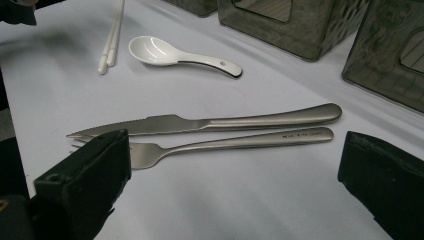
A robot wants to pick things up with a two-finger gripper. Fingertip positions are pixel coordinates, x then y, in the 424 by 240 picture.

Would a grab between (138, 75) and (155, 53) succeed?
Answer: No

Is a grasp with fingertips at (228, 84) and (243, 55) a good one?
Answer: No

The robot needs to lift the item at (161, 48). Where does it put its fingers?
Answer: [[178, 73], [192, 51]]

